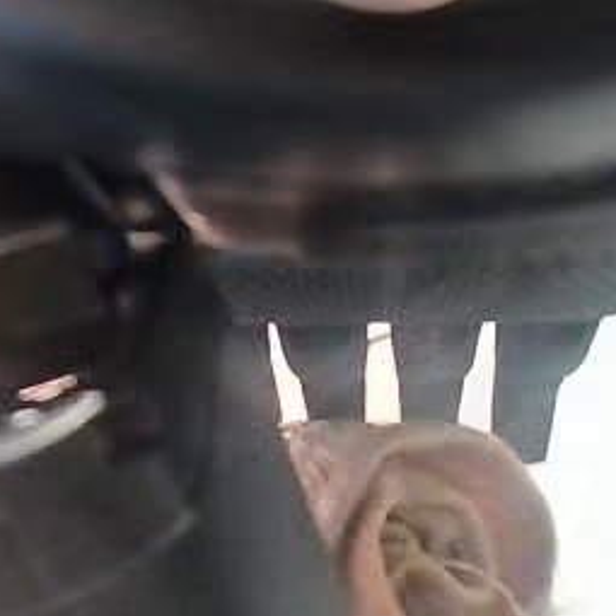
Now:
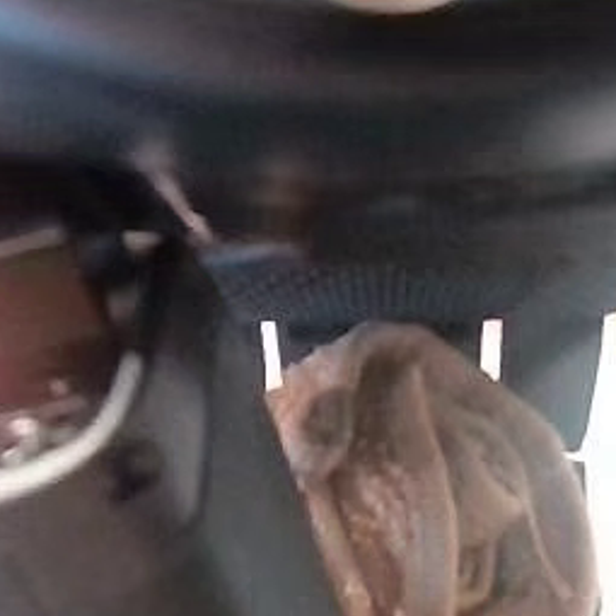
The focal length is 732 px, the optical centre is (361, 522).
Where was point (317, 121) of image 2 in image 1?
on the gripper
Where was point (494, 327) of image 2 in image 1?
on the gripper
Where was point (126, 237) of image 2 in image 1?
on the gripper
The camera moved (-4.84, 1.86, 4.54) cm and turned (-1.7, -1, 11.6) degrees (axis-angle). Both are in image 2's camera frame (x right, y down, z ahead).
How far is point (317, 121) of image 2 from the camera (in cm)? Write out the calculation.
Same point in image 1: it moves with the camera, so can't triangulate
Depth by eye ~ 5.4 cm
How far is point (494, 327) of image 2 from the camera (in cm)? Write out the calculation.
Same point in image 1: it moves with the camera, so can't triangulate
Depth by eye ~ 10.0 cm
